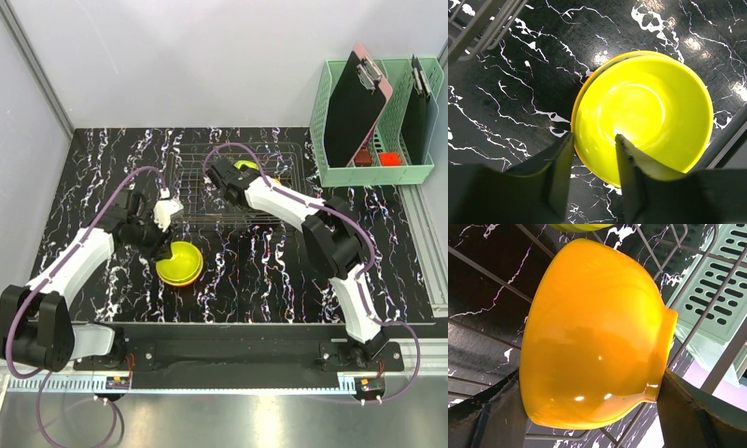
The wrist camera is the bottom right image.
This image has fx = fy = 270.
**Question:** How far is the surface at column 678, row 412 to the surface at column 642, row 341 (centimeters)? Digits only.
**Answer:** 3.3

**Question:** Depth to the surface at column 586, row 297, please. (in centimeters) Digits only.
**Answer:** 11.2

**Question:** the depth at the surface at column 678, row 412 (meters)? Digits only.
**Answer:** 0.103

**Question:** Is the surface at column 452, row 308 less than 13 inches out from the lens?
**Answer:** yep

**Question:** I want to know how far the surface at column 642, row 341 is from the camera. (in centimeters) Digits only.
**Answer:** 11.9

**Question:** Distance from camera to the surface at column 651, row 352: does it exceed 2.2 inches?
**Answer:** yep

